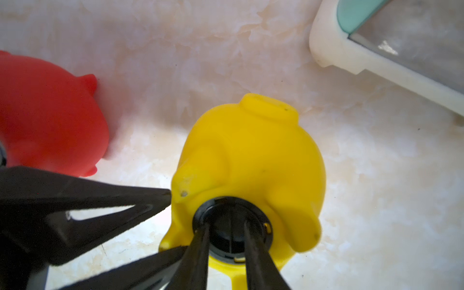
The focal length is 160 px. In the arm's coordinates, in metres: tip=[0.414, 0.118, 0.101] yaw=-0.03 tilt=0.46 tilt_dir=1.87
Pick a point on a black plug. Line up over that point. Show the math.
Black plug: pixel (233, 209)
Spot straight below the gripper: (227, 232)
Error right in the image ≈ 0.005 m
Error up in the image ≈ 0.016 m
Image right, in the arm's axes = (cos(yaw), sin(yaw)) = (cos(-0.03), sin(-0.03)) = (1.000, -0.030)
Image up, in the arm's axes = (-sin(yaw), cos(yaw)) = (0.030, 1.000)
Move = error right × image right + error up × image up = 0.005 × (1.000, -0.030) + 0.016 × (0.030, 1.000) = (0.005, 0.016) m
Target = tip + move = (0.414, 0.118) + (0.005, 0.016) = (0.419, 0.134) m
Length of the move = √(0.005² + 0.016²) = 0.017 m
Lined up before the move (within 0.02 m)? 0.017 < 0.02, so yes
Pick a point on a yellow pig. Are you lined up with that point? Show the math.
Yellow pig: pixel (250, 150)
Spot straight below the gripper: (227, 232)
Error right in the image ≈ 0.014 m
Error up in the image ≈ 0.046 m
Image right, in the arm's axes = (cos(yaw), sin(yaw)) = (cos(-0.03), sin(-0.03)) = (1.000, -0.030)
Image up, in the arm's axes = (-sin(yaw), cos(yaw)) = (0.030, 1.000)
Move = error right × image right + error up × image up = 0.014 × (1.000, -0.030) + 0.046 × (0.030, 1.000) = (0.015, 0.046) m
Target = tip + move = (0.414, 0.118) + (0.015, 0.046) = (0.429, 0.164) m
Length of the move = √(0.015² + 0.046²) = 0.048 m
Lined up (within 0.02 m)? 0.048 ≥ 0.02, so no
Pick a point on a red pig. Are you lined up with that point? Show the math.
Red pig: pixel (45, 120)
Spot straight below the gripper: (227, 232)
Error right in the image ≈ -0.146 m
Error up in the image ≈ 0.062 m
Image right, in the arm's axes = (cos(yaw), sin(yaw)) = (cos(-0.03), sin(-0.03)) = (1.000, -0.030)
Image up, in the arm's axes = (-sin(yaw), cos(yaw)) = (0.030, 1.000)
Move = error right × image right + error up × image up = -0.146 × (1.000, -0.030) + 0.062 × (0.030, 1.000) = (-0.144, 0.066) m
Target = tip + move = (0.414, 0.118) + (-0.144, 0.066) = (0.270, 0.184) m
Length of the move = √((-0.144)² + 0.066²) = 0.158 m
Lined up (within 0.02 m)? 0.158 ≥ 0.02, so no
